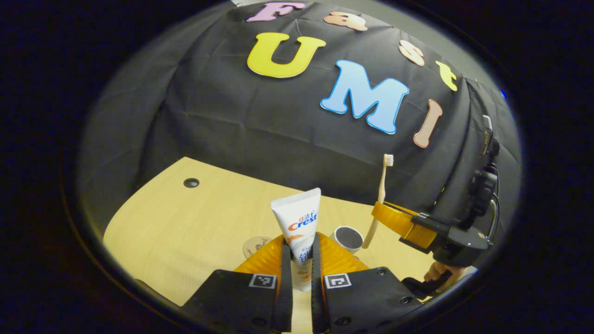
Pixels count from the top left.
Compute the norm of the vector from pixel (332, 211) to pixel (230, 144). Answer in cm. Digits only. 58.7
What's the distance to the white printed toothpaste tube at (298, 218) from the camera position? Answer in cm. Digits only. 9.4
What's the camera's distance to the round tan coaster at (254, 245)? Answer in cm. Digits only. 32.2
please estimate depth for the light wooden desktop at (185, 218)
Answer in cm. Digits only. 30.6
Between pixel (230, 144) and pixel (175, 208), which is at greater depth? pixel (230, 144)
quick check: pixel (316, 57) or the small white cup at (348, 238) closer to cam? small white cup at (348, 238)
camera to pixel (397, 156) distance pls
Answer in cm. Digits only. 63.4
